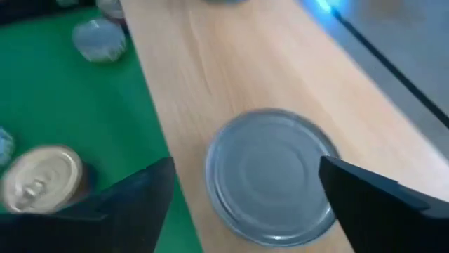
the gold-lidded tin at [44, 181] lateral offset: 228 millimetres left
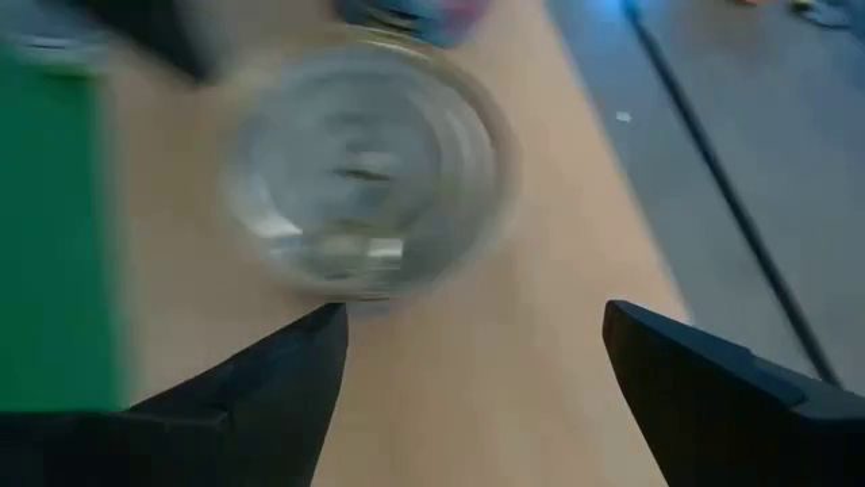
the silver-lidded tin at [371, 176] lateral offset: 39 millimetres left
